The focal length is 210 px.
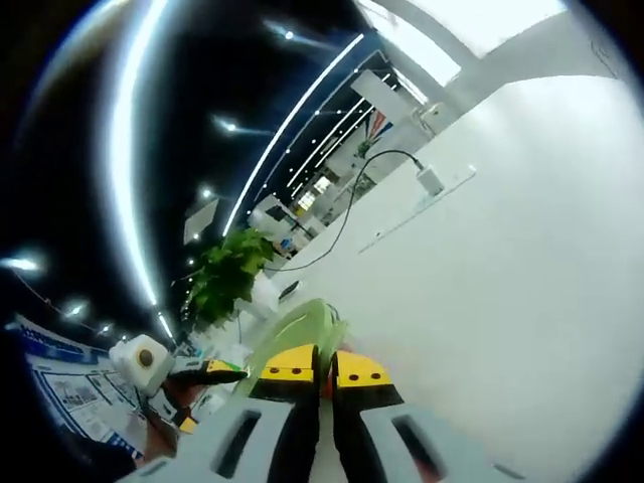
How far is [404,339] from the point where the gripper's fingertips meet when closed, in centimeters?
8.3

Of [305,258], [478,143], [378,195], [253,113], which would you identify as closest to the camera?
[478,143]

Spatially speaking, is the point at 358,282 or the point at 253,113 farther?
the point at 253,113

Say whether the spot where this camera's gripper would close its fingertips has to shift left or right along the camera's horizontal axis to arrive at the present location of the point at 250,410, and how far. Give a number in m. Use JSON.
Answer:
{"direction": "left", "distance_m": 0.039}

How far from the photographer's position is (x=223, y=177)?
151.95 inches

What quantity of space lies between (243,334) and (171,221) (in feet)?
12.649

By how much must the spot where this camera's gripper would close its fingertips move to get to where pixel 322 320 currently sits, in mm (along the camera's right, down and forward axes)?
(-20, 3, 38)

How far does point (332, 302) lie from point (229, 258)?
0.377m

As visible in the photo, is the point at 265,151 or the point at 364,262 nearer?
the point at 364,262

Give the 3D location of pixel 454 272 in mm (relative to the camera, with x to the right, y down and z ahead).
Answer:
(123, 25, 191)

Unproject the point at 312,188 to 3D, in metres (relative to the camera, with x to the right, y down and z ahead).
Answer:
(-0.554, -1.559, 5.432)

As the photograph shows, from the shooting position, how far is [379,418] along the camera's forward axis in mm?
50

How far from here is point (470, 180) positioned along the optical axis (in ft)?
0.927

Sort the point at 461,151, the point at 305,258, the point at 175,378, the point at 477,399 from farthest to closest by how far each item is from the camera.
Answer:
1. the point at 305,258
2. the point at 461,151
3. the point at 175,378
4. the point at 477,399

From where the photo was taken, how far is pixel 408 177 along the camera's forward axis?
2.024 ft

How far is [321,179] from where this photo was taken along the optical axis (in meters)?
5.365

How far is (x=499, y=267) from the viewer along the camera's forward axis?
0.142 metres

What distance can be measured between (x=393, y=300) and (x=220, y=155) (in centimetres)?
412.6

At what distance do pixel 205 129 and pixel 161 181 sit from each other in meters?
1.089

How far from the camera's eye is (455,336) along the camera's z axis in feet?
0.448

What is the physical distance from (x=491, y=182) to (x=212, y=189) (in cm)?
466.6

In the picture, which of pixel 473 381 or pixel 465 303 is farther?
pixel 465 303

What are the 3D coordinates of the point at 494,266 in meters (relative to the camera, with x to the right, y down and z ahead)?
(0.142, 0.016, 0.148)

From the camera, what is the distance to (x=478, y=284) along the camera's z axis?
0.153m

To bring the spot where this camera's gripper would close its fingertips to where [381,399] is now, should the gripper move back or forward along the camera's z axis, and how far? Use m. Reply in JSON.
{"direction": "back", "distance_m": 0.067}

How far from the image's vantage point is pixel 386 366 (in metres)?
0.169

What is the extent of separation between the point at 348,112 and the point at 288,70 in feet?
8.621
